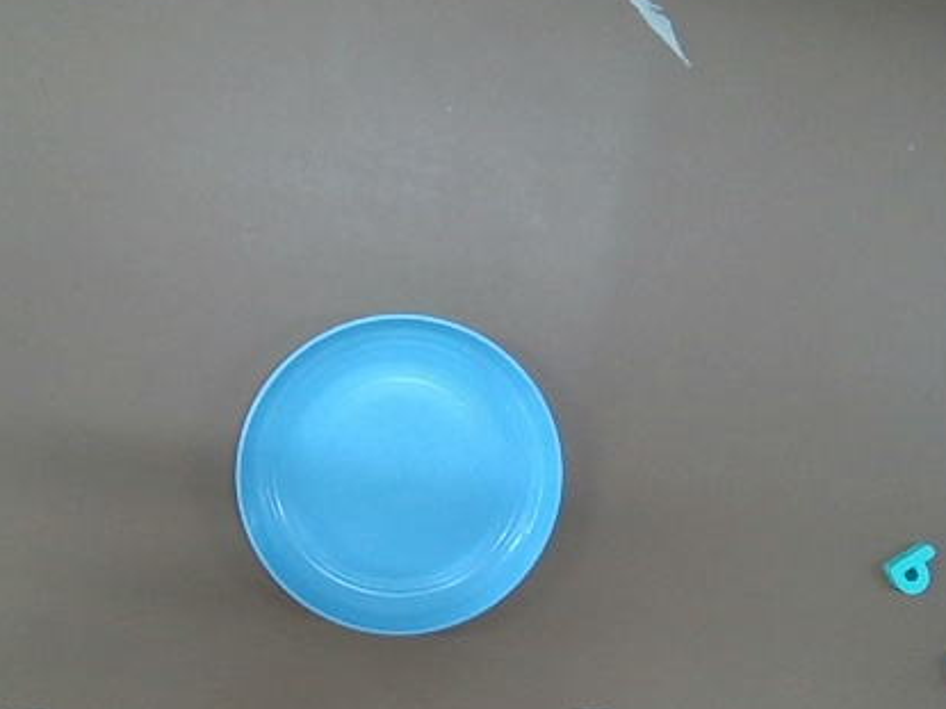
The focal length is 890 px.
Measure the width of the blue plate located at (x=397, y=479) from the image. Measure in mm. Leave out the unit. 196
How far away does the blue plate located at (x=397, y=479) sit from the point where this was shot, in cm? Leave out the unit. 55.3
